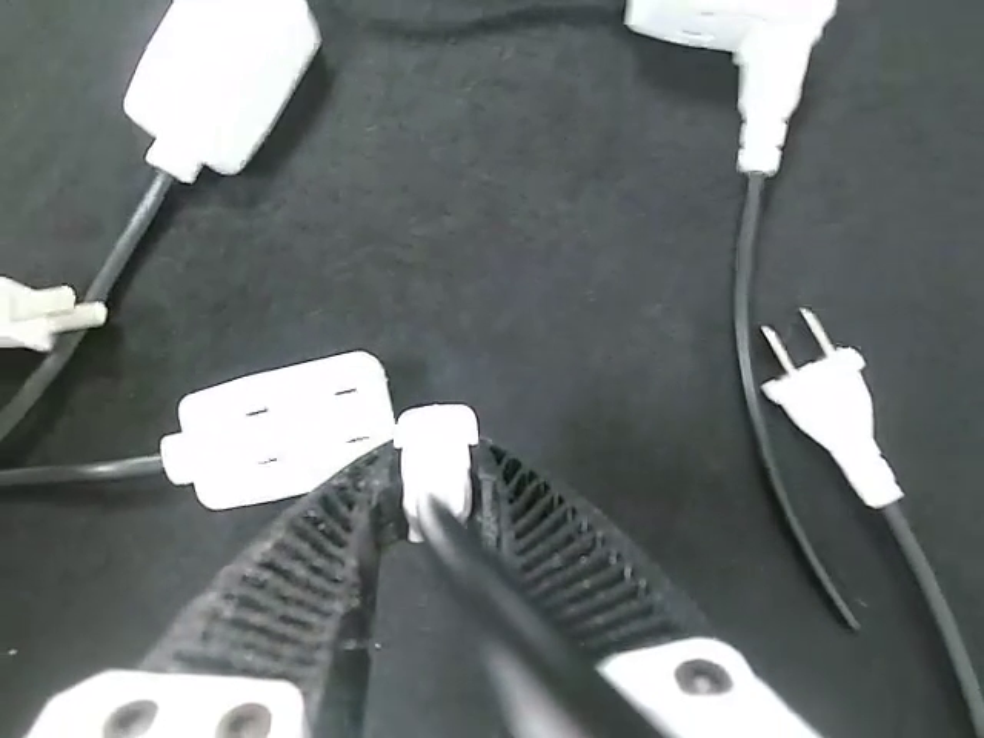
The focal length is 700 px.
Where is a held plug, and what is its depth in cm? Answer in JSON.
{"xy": [435, 445], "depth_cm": 12.6}
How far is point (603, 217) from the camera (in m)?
0.198
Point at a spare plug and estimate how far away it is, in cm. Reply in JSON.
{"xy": [829, 403], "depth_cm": 18.7}
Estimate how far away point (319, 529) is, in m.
0.103
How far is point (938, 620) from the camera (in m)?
0.189
